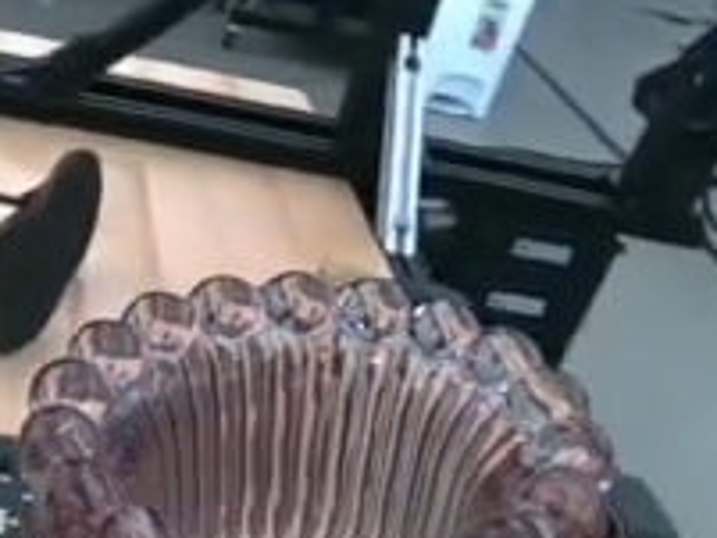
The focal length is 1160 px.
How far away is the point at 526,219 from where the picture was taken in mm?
896

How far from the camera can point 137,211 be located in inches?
27.66

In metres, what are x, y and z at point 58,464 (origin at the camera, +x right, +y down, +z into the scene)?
(-0.020, 0.013, 0.076)

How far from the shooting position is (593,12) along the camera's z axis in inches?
217.19

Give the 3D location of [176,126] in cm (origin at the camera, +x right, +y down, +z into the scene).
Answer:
(-12.9, -9.8, 81.2)

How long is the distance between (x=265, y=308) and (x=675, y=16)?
19.137 ft

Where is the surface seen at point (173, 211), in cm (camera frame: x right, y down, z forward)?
(-11.7, -3.5, 71.7)

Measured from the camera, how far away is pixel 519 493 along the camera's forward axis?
83mm

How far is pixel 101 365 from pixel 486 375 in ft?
0.096

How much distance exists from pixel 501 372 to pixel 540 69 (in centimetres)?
470.2

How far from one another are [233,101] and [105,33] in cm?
12.1

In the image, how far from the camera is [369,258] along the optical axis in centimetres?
74.8

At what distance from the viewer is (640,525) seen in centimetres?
45.4

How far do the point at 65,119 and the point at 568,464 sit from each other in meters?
0.746

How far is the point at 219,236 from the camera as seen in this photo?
707 millimetres

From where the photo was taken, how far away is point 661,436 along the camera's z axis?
257.8 cm

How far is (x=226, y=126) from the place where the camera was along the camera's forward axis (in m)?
0.833

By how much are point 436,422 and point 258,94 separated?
0.856 m
